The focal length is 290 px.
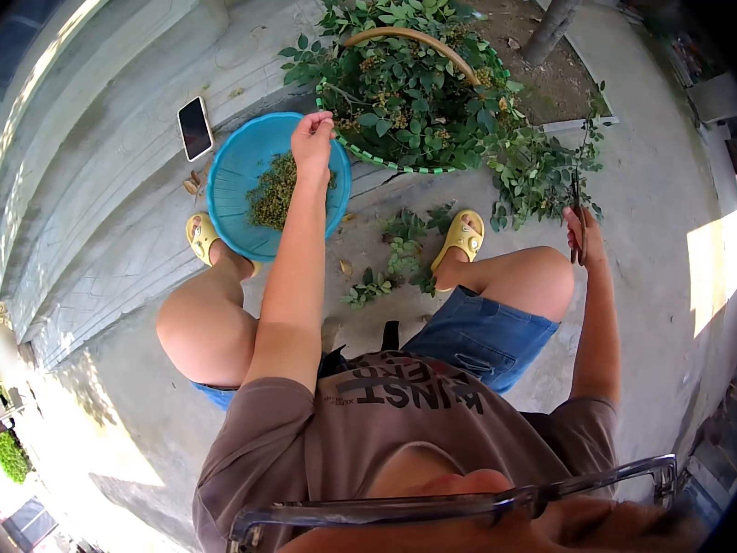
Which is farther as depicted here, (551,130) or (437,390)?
(551,130)

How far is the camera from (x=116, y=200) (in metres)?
0.567

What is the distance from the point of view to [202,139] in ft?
1.749

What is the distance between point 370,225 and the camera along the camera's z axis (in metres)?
0.855

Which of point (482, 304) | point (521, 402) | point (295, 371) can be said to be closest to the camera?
point (295, 371)

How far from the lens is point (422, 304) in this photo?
34.38 inches

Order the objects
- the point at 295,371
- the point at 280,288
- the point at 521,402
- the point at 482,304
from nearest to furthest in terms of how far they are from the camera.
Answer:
the point at 295,371 → the point at 280,288 → the point at 482,304 → the point at 521,402

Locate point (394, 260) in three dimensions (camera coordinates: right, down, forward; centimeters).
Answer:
(7.8, -4.8, 86.2)

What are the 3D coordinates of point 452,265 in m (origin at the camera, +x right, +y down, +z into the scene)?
(0.225, -0.030, 0.737)

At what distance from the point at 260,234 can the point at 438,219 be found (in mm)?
526

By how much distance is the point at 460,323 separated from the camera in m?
0.476

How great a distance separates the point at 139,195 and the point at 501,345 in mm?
957

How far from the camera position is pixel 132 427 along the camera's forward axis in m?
1.072

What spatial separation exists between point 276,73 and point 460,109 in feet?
1.363

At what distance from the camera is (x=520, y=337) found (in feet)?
1.268

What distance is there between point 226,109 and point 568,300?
0.795 metres

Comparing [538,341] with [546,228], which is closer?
[538,341]

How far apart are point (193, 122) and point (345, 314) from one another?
0.721 m

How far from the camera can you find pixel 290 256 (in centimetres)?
37.5

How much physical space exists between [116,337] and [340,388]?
4.594ft

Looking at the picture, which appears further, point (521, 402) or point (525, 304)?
point (521, 402)

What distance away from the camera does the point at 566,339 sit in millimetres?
880

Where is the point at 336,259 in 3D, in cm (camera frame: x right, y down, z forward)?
(-9.9, -5.1, 87.2)
